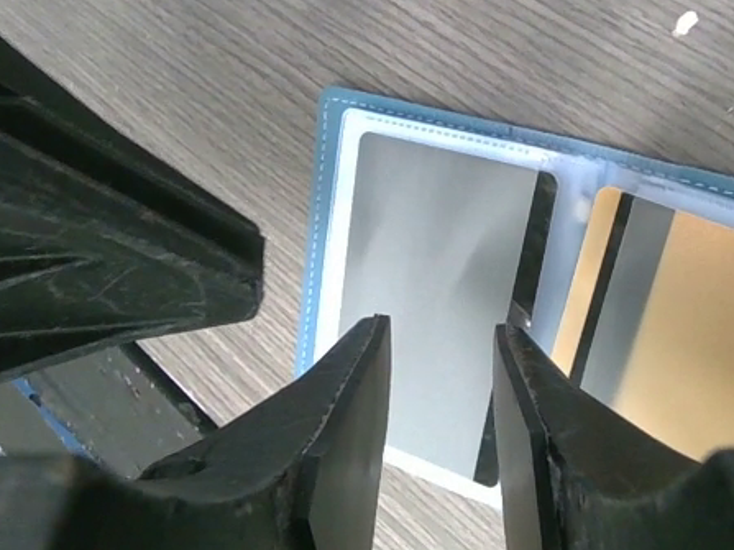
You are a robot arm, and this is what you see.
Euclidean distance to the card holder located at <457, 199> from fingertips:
4.2 cm
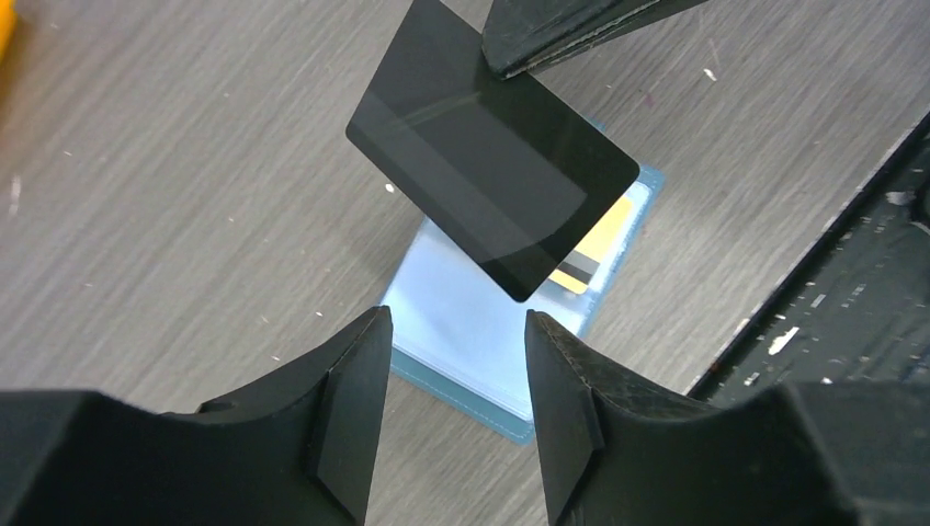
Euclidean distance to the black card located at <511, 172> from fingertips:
4.9 cm
